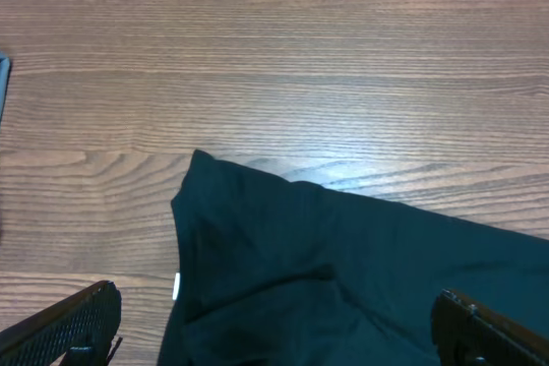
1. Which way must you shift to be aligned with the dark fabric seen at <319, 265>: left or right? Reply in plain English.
Going by the photo, right.
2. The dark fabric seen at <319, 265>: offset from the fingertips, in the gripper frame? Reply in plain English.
Move the gripper 1.6 inches right, 5.7 inches down and 7.3 inches forward.
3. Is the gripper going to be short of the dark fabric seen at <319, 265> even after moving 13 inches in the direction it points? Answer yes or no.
no
